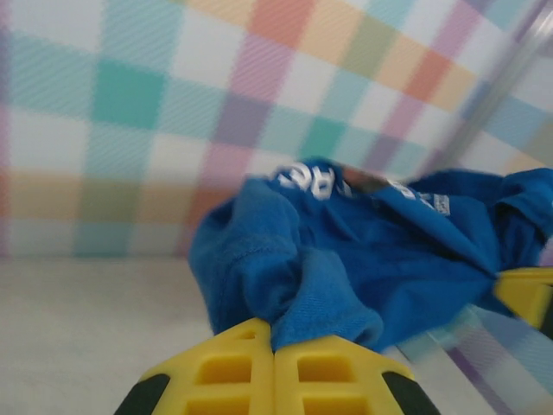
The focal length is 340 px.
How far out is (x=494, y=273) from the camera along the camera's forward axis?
29.4 centimetres

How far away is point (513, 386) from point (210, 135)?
31.41 inches

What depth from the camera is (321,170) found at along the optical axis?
31.4 centimetres

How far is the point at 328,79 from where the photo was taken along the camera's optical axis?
572 mm

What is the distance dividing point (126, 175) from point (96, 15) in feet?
0.722

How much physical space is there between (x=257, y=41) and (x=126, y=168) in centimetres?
27.1

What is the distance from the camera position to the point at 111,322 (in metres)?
0.503

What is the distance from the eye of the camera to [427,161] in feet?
2.768

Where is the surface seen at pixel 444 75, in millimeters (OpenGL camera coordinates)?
(349, 268, -679)

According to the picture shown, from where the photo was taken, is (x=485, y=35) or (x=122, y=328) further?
(x=485, y=35)

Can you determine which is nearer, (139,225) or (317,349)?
(317,349)

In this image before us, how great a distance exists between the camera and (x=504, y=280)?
0.923 ft

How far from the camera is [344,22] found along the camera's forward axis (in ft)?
1.705

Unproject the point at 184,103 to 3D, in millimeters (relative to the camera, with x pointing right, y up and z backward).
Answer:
(-127, 154, -495)

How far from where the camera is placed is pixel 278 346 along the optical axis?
0.073m

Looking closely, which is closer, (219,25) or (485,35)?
(219,25)

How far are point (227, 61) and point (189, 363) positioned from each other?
0.483 m
